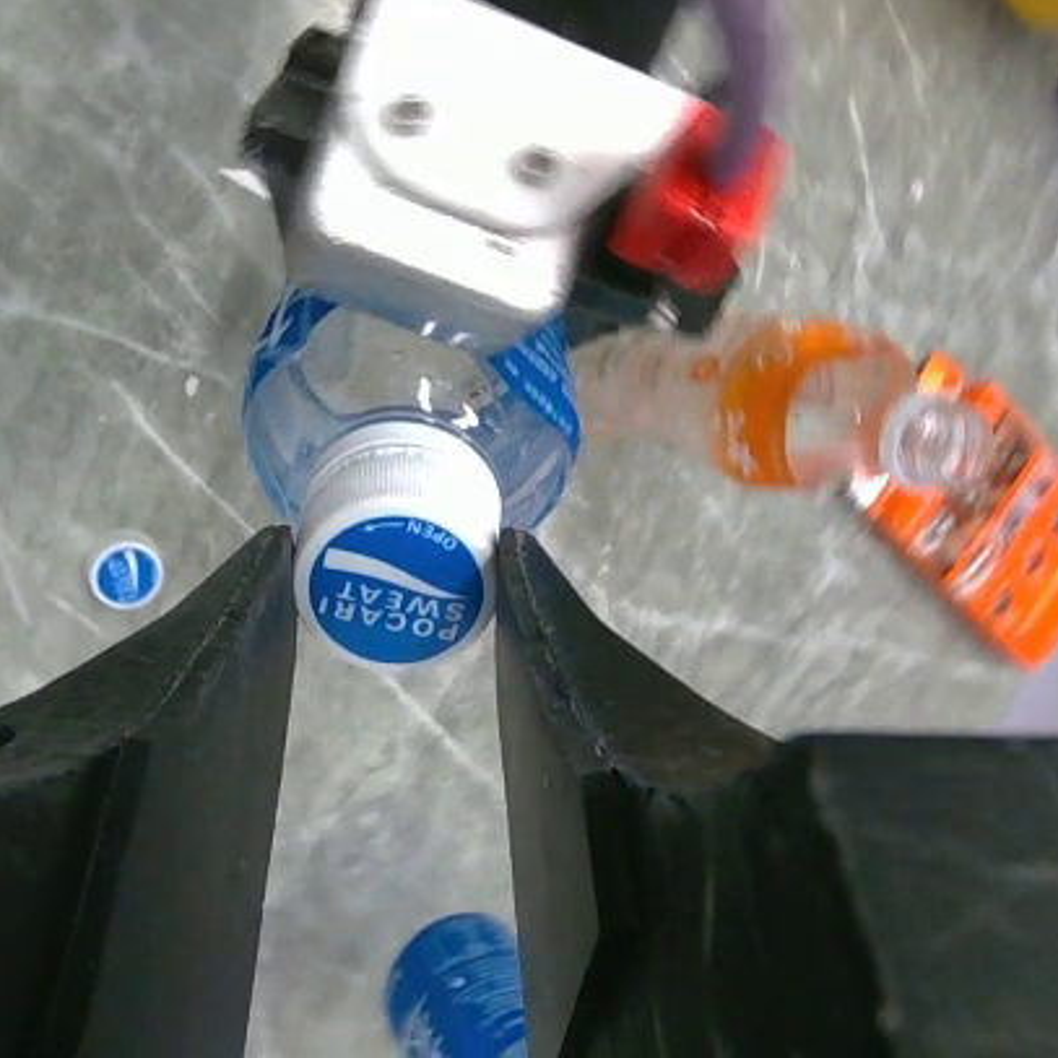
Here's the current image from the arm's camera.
Taking depth into account, what's the distance between the blue label at [396, 588] and the blue-and-white cap at [401, 518]?
[A] 0.011 m [B] 0.023 m
A
Tell me if the blue-and-white cap would slide into a 0.012 m opening without touching the sides.
[A] No [B] Yes
A
the depth at the blue-labelled bottle at [401, 445]?
[A] 0.405 m [B] 0.149 m [C] 0.246 m [D] 0.669 m
B
the blue label at [396, 588] how wide
[A] 0.024 m [B] 0.041 m [C] 0.070 m
A
So how far is the orange bottle at [801, 406] from the blue-labelled bottle at [401, 445]?
[A] 0.128 m [B] 0.209 m
B
